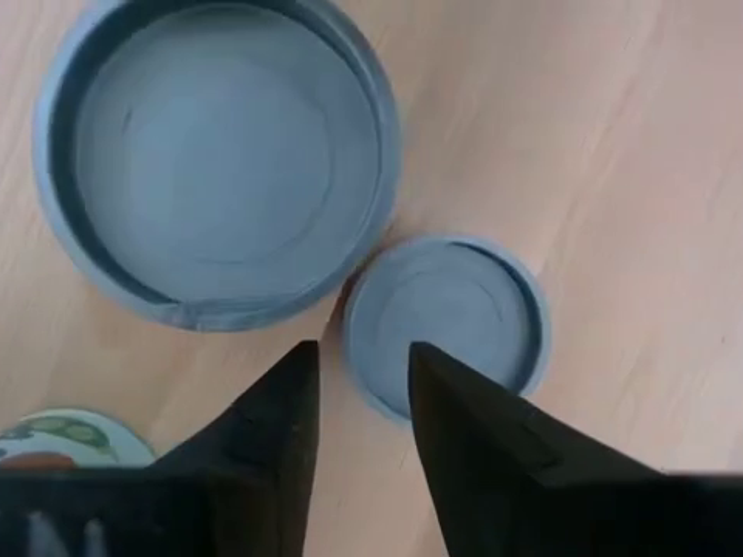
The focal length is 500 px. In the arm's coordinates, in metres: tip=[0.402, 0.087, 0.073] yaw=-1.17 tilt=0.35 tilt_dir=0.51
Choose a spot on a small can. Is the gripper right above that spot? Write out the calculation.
Small can: pixel (67, 438)
Spot straight below the gripper: (355, 336)
Gap right in the image ~ -0.078 m
Gap up in the image ~ -0.026 m
Image right, in the arm's axes = (cos(yaw), sin(yaw)) = (cos(-1.17), sin(-1.17)) = (0.390, -0.921)
Image up, in the arm's axes = (-sin(yaw), cos(yaw)) = (0.921, 0.390)
Move = gap right * image right + gap up * image up = -0.078 * (0.390, -0.921) + (-0.026) * (0.921, 0.390) = (-0.054, 0.062) m
Target = tip + move = (0.402, 0.087) + (-0.054, 0.062) = (0.348, 0.149) m
Distance to move = sqrt((-0.054)**2 + 0.062**2) = 0.082 m
Lined up (within 0.02 m)? 0.082 >= 0.02, so no
